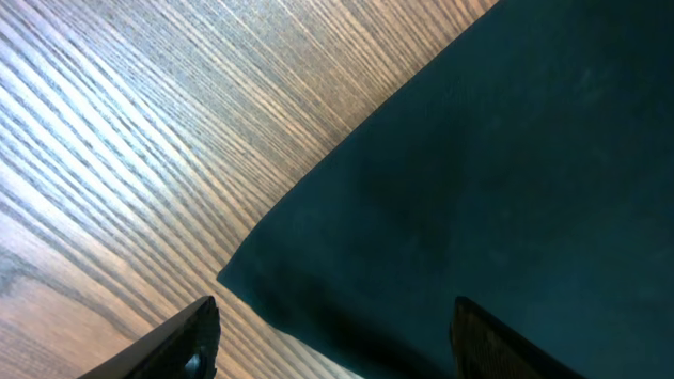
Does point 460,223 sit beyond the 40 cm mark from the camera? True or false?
False

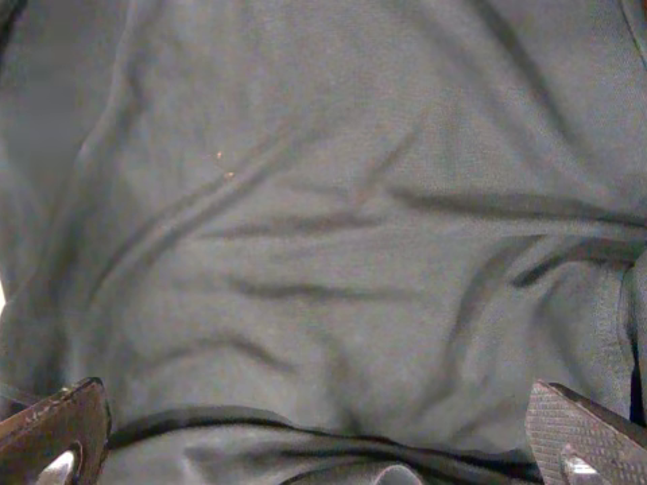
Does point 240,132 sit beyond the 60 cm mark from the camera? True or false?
False

